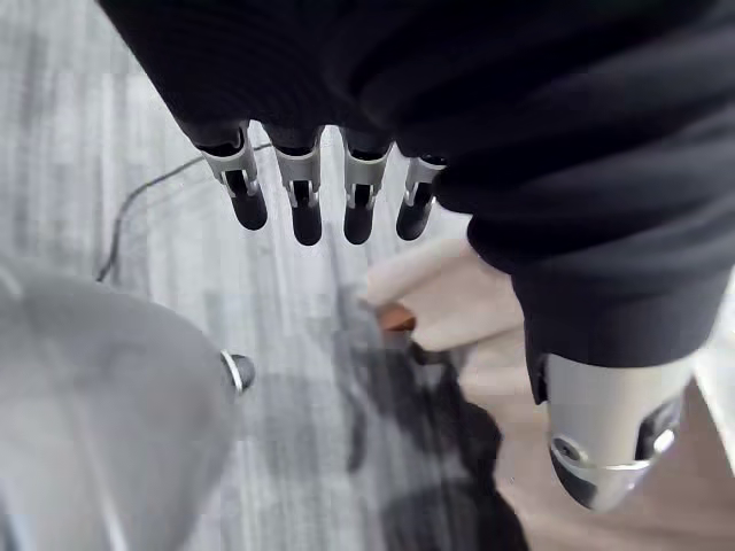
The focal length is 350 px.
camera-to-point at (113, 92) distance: 0.61 metres
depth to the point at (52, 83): 0.59 metres
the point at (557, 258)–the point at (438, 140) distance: 0.03 metres
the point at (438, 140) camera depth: 0.06 metres
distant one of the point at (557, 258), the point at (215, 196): the point at (215, 196)
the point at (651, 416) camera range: 0.07 metres
